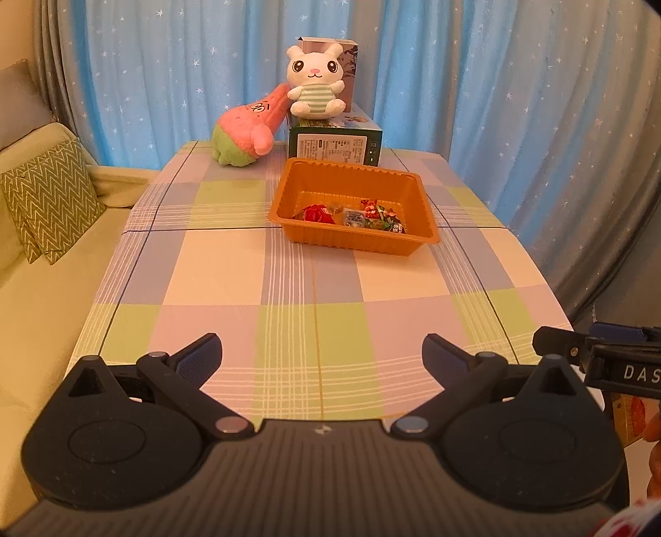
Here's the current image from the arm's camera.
3D dist the spot at pixel (108, 197) to the spot at pixel (172, 224): 0.894 metres
the spot at pixel (502, 115)-the spot at pixel (417, 382) closer to camera: the spot at pixel (417, 382)
the spot at pixel (108, 197) vs the spot at pixel (496, 169) closest: the spot at pixel (496, 169)
camera depth of the spot at pixel (280, 258): 0.492 metres
